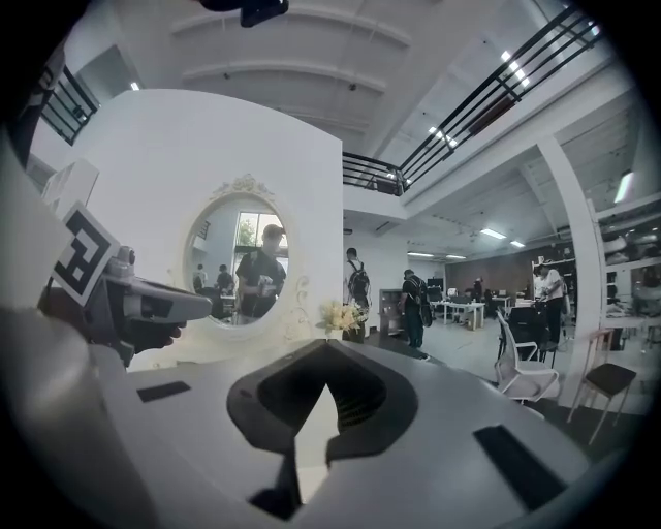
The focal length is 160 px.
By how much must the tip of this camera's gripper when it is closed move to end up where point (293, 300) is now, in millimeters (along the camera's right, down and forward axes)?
(-138, 99, 502)

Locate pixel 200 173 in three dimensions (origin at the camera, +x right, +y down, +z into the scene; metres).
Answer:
(-0.613, -0.424, 0.557)

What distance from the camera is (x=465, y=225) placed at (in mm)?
2891

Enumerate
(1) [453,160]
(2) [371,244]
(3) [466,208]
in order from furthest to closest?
(2) [371,244]
(3) [466,208]
(1) [453,160]

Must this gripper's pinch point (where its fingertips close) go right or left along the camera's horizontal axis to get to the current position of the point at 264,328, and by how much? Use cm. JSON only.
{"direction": "left", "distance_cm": 24.9}

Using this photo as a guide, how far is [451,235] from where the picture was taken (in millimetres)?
3170

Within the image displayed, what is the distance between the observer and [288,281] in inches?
24.10

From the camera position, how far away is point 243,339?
54.1 centimetres

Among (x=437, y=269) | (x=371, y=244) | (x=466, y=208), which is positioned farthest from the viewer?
(x=437, y=269)

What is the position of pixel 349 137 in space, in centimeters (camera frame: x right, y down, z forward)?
(56.7, -360.5, 382.1)

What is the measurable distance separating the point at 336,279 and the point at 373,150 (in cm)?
449.2

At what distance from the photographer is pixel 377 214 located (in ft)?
8.041

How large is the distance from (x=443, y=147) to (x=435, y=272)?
11.723ft

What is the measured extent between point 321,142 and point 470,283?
5417mm

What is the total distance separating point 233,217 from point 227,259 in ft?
0.624

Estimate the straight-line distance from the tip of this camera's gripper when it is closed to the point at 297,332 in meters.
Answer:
0.541

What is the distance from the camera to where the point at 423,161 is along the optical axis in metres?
2.462

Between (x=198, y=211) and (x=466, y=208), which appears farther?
(x=466, y=208)

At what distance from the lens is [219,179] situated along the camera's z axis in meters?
0.580

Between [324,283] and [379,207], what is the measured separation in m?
2.218

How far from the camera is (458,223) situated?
9.432 ft

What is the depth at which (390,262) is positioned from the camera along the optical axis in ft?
11.780

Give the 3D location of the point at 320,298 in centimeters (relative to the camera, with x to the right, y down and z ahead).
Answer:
(-4.1, 15.6, 66.7)

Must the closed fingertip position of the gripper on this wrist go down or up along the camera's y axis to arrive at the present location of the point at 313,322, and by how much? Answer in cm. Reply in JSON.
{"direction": "down", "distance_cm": 20.5}

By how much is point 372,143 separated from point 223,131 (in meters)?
4.340

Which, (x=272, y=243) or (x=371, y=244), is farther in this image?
(x=371, y=244)

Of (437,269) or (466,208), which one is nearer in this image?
(466,208)
